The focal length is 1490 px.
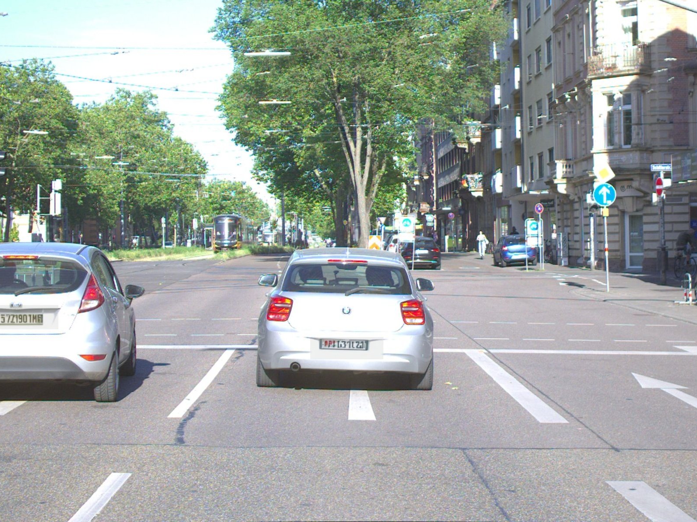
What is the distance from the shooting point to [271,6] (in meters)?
73.7

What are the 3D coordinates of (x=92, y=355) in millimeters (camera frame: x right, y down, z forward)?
(-2229, 815, 12998)

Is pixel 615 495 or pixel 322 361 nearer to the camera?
pixel 615 495

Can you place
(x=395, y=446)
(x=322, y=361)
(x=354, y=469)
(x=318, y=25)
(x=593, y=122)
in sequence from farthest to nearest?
1. (x=318, y=25)
2. (x=593, y=122)
3. (x=322, y=361)
4. (x=395, y=446)
5. (x=354, y=469)

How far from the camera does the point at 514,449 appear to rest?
439 inches

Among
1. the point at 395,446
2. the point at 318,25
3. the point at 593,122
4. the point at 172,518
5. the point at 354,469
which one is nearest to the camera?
the point at 172,518

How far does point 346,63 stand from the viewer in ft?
241

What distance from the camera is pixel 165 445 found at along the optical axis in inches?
432

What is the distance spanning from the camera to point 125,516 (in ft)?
26.8

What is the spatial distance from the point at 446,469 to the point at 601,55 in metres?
54.5

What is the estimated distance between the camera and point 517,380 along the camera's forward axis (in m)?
16.5

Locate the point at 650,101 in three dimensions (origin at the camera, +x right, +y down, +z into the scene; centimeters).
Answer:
(1170, -615, 5774)

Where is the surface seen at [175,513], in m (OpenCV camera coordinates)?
(-0.98, 1.42, 8.47)

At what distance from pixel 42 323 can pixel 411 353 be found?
3.53m

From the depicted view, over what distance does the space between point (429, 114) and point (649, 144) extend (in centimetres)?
1817

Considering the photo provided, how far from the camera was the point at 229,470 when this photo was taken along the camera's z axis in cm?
995

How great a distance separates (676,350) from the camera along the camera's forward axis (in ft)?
68.9

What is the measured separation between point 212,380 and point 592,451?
224 inches

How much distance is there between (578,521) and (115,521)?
8.37ft

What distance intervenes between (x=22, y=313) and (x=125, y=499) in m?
4.88

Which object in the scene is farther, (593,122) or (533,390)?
(593,122)

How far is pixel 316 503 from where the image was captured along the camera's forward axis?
863 centimetres

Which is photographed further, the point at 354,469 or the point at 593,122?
the point at 593,122
